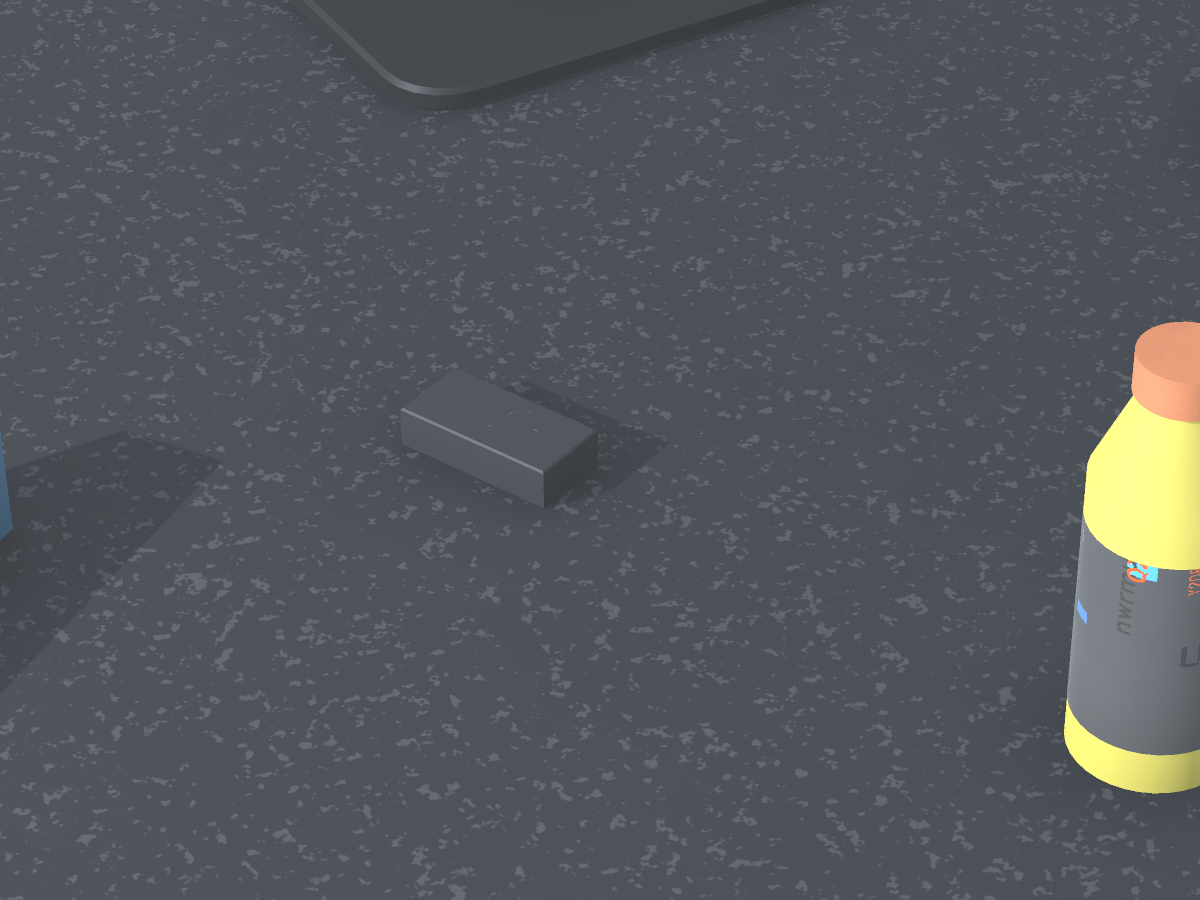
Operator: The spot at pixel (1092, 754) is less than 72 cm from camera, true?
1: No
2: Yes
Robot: 1
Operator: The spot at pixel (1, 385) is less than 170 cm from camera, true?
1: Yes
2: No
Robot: 1
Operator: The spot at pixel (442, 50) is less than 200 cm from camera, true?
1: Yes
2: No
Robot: 1
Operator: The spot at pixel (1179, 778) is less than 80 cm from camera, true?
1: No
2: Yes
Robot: 1
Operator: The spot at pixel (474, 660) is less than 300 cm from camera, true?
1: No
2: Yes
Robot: 2
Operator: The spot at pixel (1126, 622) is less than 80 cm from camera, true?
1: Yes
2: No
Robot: 2
